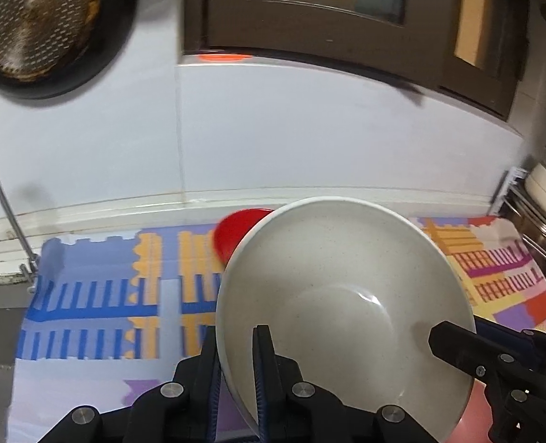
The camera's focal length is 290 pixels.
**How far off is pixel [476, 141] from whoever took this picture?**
About 47.0 cm

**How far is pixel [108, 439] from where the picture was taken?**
About 5.1 cm

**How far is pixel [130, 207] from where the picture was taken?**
About 38.4 cm

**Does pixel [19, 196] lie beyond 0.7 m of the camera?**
No

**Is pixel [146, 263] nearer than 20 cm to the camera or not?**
No

